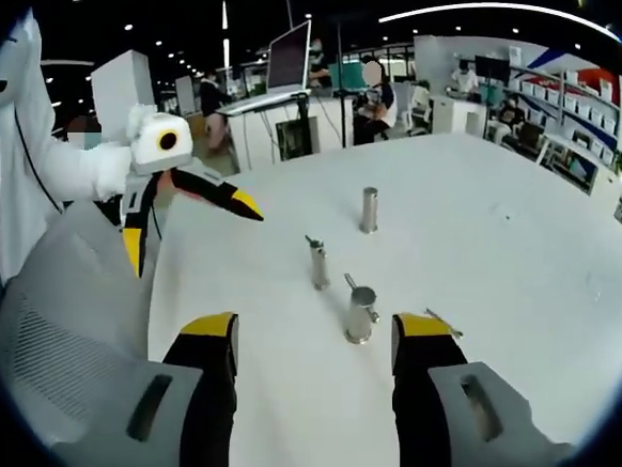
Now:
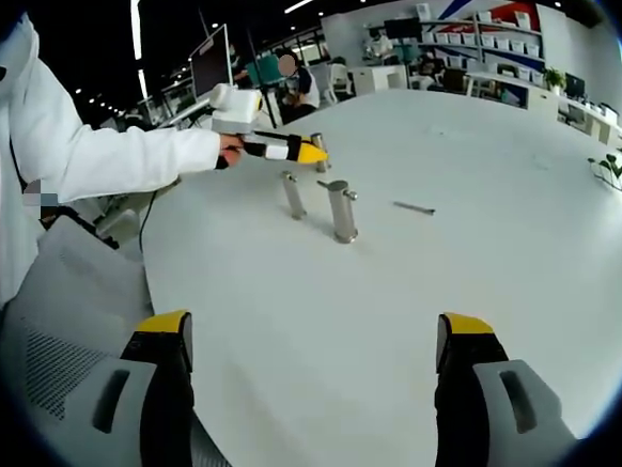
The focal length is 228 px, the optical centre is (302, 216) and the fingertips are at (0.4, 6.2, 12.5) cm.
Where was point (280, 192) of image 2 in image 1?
[308, 256]
